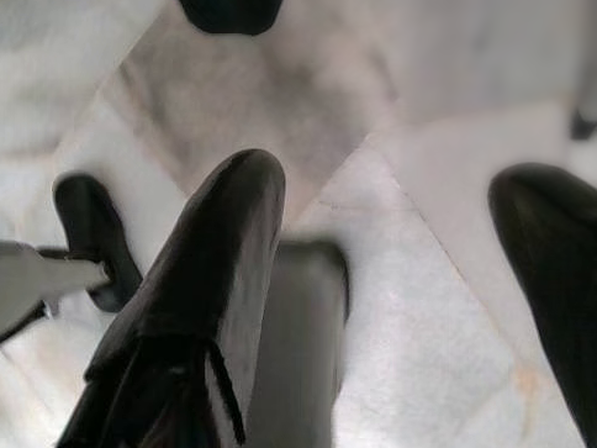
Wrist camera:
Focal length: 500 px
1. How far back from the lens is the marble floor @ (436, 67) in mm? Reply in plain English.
Estimated at 595 mm.
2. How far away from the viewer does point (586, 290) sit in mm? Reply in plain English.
It's roughly 68 mm from the lens.
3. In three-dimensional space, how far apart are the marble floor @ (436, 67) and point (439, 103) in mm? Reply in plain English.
approx 43 mm
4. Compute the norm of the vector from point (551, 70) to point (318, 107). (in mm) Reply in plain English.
I get 280 mm.
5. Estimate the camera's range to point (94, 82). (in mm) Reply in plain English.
Approximately 648 mm.
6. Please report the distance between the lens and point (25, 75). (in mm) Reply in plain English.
I'd estimate 660 mm.
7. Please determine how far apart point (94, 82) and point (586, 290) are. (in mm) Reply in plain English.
The distance is about 682 mm.
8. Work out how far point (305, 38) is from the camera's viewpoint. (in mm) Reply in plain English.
About 612 mm from the camera.
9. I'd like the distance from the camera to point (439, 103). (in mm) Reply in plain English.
It's roughly 598 mm from the lens.
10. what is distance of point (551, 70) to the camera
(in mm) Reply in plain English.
About 577 mm.
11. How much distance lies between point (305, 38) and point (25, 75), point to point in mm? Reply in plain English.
About 372 mm apart.
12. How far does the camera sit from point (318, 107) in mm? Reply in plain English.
The camera is 617 mm from point (318, 107).
